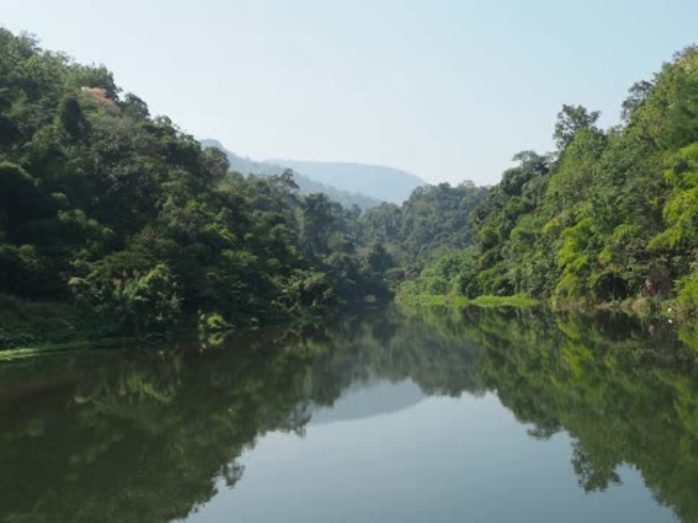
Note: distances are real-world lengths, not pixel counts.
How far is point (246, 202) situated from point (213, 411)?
56.9 m

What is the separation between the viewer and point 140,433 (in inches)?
653

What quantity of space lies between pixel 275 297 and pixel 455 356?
2870cm

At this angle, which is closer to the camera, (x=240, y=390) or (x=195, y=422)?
(x=195, y=422)

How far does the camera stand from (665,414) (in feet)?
49.4

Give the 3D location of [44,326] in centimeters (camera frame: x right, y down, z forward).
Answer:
(-1412, 300, 3509)

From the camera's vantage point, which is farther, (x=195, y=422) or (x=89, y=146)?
(x=89, y=146)

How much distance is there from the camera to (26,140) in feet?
161

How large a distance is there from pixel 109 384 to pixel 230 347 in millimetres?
11744

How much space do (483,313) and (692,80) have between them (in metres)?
24.1

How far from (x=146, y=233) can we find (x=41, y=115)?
1576 cm

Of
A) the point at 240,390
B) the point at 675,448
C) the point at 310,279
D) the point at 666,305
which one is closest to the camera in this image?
the point at 675,448

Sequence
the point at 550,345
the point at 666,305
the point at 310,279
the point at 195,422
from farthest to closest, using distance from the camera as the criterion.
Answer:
1. the point at 310,279
2. the point at 666,305
3. the point at 550,345
4. the point at 195,422

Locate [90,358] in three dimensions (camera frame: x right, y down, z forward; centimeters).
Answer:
(-1071, 401, 3135)

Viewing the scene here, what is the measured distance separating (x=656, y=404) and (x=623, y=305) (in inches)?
1358

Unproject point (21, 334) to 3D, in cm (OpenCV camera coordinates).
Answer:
(-1449, 325, 3347)

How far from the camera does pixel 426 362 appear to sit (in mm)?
30565

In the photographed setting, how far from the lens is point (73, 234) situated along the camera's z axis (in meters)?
41.8

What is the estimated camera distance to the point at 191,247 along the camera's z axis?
4911 centimetres

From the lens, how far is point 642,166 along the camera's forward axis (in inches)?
1946

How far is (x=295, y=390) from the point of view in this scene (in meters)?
22.9

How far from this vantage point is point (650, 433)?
1366cm

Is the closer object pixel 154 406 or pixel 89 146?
pixel 154 406
